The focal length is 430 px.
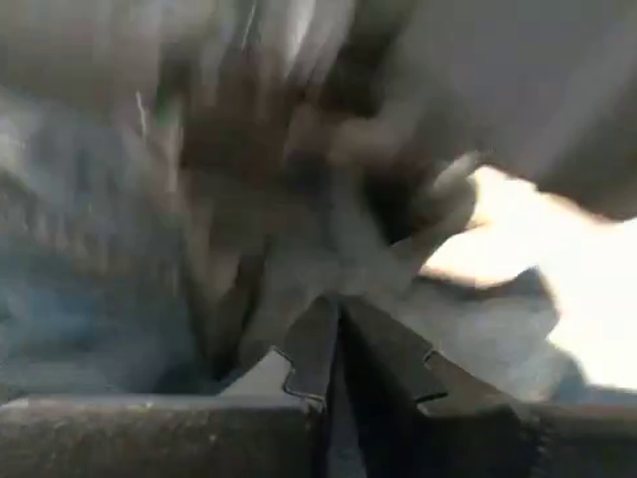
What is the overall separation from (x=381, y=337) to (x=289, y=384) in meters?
0.023

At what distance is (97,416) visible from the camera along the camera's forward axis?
0.034 m

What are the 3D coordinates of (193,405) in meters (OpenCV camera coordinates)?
(-0.010, 0.014, 0.034)

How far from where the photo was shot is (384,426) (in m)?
0.068

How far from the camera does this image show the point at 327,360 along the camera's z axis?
0.071 m

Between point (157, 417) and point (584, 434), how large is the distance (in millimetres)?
35

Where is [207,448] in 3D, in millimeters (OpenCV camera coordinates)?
(-9, 17, 35)

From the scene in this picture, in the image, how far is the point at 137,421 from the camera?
0.034 metres

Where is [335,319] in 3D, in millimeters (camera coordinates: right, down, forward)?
(3, 17, 89)

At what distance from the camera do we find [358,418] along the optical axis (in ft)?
0.273

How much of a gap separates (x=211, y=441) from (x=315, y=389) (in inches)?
1.13

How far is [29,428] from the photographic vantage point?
3.3 cm

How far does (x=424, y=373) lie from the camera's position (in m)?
0.065

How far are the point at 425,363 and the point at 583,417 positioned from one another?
0.112 feet

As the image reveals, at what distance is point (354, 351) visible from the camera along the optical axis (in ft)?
0.273

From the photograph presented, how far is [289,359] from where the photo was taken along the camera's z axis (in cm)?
7.0
